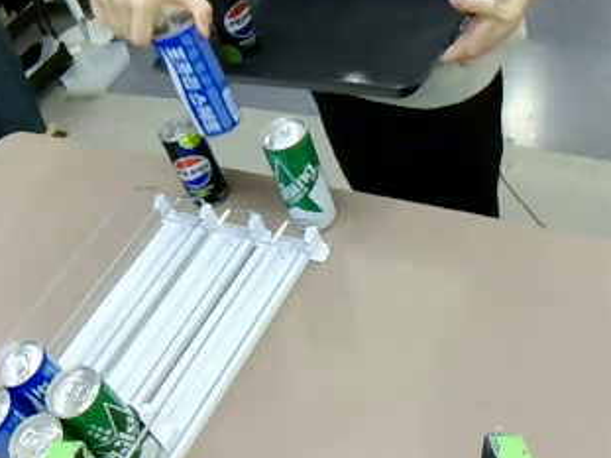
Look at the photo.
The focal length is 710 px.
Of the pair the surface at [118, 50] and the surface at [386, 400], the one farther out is the surface at [118, 50].
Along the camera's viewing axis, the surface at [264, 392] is 67.6 centimeters out.
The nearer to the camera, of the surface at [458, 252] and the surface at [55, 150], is the surface at [458, 252].
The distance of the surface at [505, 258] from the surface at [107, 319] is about 44.7 centimeters.
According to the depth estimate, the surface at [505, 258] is 70.4 centimeters from the camera.
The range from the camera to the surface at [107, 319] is 79.4 centimeters.
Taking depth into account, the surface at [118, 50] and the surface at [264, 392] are 282.4 centimeters apart.
